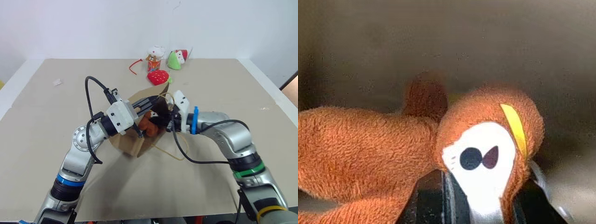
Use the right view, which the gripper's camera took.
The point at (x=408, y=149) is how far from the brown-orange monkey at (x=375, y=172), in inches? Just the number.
0.5
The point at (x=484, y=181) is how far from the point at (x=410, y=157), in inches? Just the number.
1.1
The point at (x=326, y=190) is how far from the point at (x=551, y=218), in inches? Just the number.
2.8
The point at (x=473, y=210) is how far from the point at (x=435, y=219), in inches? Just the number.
0.5
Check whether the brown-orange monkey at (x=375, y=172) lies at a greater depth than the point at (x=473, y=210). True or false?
true
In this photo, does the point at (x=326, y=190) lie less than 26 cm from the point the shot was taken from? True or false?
true
